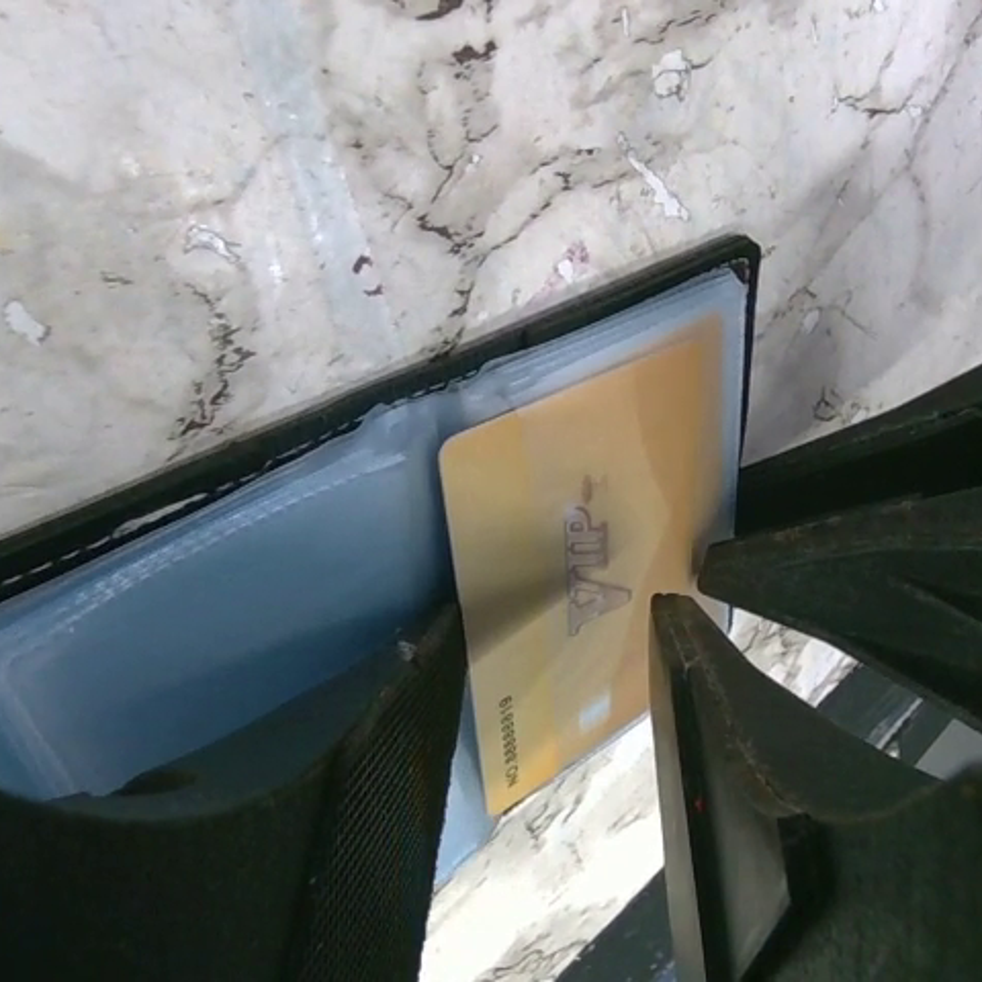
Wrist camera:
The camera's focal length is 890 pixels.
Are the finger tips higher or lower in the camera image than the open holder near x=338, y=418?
Lower.
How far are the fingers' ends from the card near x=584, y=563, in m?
0.013 metres.
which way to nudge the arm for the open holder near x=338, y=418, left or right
Left.
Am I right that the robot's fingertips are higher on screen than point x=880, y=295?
No.
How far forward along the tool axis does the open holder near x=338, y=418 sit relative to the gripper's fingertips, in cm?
0.5 centimetres.
